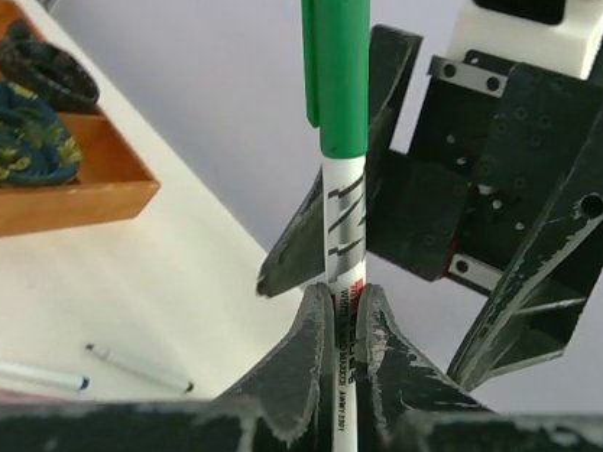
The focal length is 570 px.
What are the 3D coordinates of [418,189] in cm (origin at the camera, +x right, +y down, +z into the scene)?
(5.1, -1.6, 24.2)

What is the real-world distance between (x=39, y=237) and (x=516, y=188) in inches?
15.05

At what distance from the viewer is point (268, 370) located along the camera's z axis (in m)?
0.091

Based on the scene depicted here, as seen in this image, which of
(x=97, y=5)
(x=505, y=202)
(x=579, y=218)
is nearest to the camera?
(x=579, y=218)

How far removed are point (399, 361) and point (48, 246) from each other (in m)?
0.430

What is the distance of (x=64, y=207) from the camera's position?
46.4 centimetres

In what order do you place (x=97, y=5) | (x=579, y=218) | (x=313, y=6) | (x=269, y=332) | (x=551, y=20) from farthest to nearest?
1. (x=97, y=5)
2. (x=269, y=332)
3. (x=551, y=20)
4. (x=579, y=218)
5. (x=313, y=6)

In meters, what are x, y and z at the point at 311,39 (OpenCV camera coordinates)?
(0.002, -0.040, 0.121)

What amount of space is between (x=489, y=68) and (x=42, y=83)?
1.294 feet

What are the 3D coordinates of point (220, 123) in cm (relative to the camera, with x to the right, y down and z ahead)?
(-10.5, -13.6, 76.1)

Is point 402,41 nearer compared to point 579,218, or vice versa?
point 579,218

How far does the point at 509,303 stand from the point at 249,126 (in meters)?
0.609

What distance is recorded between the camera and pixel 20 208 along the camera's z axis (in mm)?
425

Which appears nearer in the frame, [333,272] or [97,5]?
[333,272]

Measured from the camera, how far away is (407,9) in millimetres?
645

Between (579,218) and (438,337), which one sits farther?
(438,337)

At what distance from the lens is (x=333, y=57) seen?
120 millimetres

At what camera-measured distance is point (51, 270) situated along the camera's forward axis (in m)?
0.450

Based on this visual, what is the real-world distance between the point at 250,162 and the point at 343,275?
2.071ft

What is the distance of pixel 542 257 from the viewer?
0.178 m

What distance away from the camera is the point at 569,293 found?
20.4cm

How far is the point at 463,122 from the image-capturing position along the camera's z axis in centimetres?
23.8
